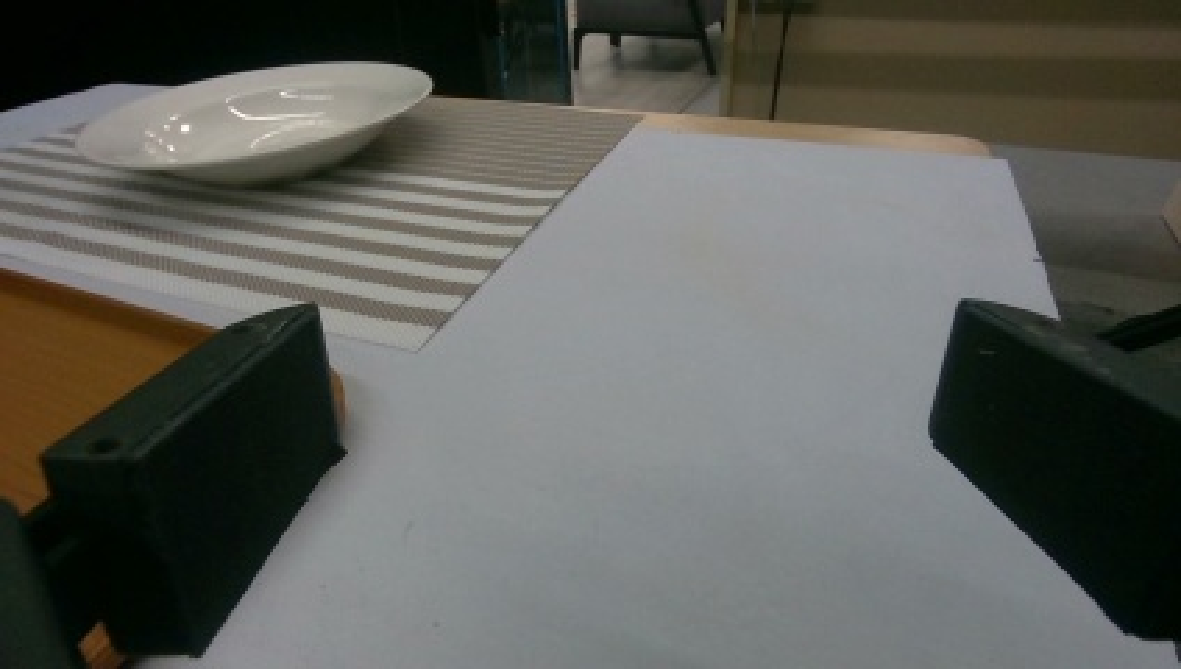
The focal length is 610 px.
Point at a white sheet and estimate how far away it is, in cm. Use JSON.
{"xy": [753, 347], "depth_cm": 22.3}
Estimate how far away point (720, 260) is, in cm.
27.5
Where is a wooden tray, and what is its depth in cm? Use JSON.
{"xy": [71, 347], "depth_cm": 23.8}
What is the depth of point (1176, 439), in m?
0.059
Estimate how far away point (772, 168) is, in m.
0.358
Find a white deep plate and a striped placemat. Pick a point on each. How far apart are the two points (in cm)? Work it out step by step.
White deep plate: pixel (257, 118), depth ≈ 44.8 cm
Striped placemat: pixel (419, 210), depth ≈ 33.4 cm
Gap across the image ≈ 17.9 cm
Depth gap = 44.8 − 33.4 = 11.4 cm
Distance = √(gap across the image² + depth gap²) = √(17.9² + 11.4²) = 21.2 cm
